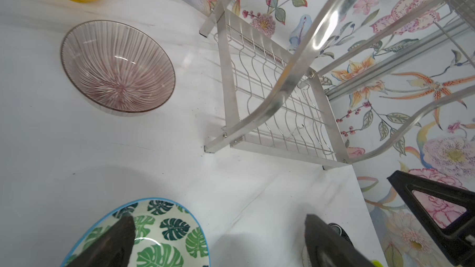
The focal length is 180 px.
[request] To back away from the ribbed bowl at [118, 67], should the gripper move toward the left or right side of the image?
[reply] Right.
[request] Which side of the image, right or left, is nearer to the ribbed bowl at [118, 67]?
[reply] Left.
